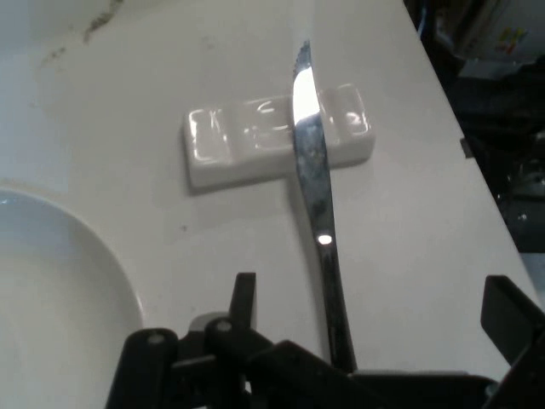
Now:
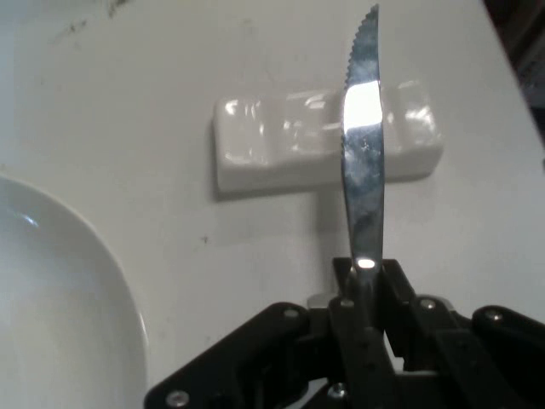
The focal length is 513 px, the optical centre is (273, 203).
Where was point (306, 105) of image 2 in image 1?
[259, 109]
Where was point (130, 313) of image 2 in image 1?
[129, 291]
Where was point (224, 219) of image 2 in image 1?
[199, 210]
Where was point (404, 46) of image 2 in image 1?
[341, 51]
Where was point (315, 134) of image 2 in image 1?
[267, 134]
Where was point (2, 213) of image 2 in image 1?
[13, 220]
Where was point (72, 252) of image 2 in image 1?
[76, 247]
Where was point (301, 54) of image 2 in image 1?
[254, 64]
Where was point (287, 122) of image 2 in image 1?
[245, 125]
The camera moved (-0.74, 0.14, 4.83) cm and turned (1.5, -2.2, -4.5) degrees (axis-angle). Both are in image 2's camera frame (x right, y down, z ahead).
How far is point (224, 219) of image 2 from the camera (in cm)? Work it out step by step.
Same point in image 1: (199, 210)
Lens distortion: small
With the camera's turn undone = (199, 210) rotated by (-1.5, 2.2, 4.5) degrees = (218, 218)
Shift in x = 218 - 224 = -6 px, too small to triangulate
Depth: about 23.9 cm
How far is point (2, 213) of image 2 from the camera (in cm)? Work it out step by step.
Same point in image 1: (13, 220)
Lens distortion: small
With the camera's turn undone = (13, 220) rotated by (-1.5, 2.2, 4.5) degrees = (36, 214)
Shift in x = 36 - 2 = 34 px
Pixels from centre = 36 - 273 = -237 px
Depth = (focal length * move right - pixels from centre * move ahead) / shift = (513 * (-0.74) - (-237) * 4.83) / 34 = (-379.62 - (-1144.71)) / 34 = 765.09 / 34 = 22.5 cm
